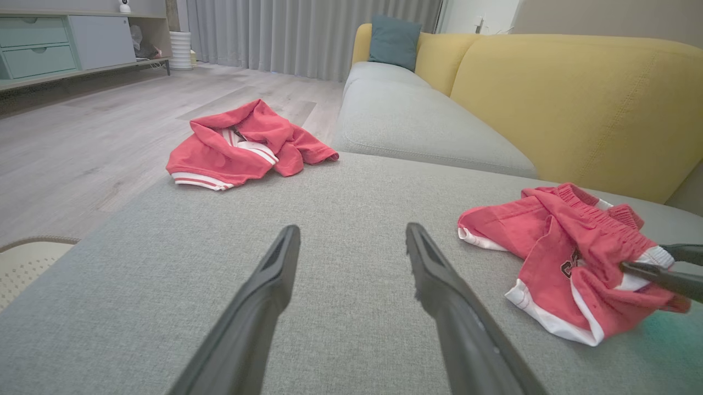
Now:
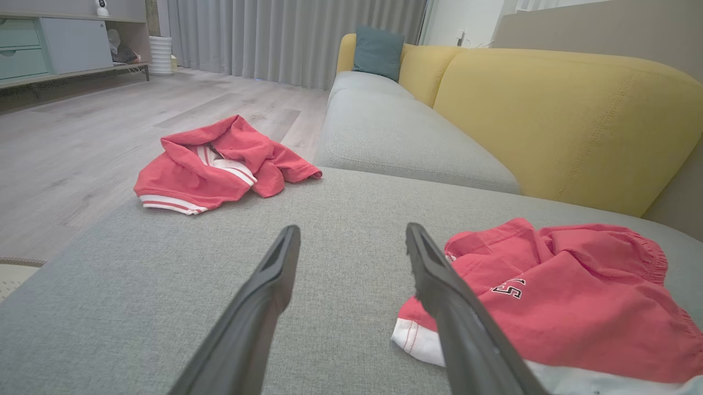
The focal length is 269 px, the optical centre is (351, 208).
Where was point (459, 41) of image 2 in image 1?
[477, 29]
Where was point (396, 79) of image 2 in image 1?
[412, 68]
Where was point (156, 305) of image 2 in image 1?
[192, 265]
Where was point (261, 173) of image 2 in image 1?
[282, 153]
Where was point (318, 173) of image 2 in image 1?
[335, 155]
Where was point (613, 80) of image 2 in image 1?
[635, 63]
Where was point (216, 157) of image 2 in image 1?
[240, 139]
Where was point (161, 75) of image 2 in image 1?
[181, 70]
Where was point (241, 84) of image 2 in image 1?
[258, 77]
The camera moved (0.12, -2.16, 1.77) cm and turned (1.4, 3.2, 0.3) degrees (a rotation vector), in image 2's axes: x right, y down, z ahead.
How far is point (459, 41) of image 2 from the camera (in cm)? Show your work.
Match in image 1: (477, 29)
Lens distortion: small
With the camera's turn undone = (477, 29) rotated by (-1.4, -3.2, -0.3) degrees = (456, 42)
Parallax in x = 456 - 459 = -3 px, too small to triangulate
Depth by eye ~ 210.4 cm
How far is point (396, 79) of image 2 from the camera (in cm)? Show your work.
Match in image 1: (412, 68)
Lens distortion: small
With the camera's turn undone = (412, 68) rotated by (-1.4, -3.2, -0.3) degrees = (395, 77)
Parallax in y = 77 - 79 = -2 px, too small to triangulate
Depth by eye ~ 258.9 cm
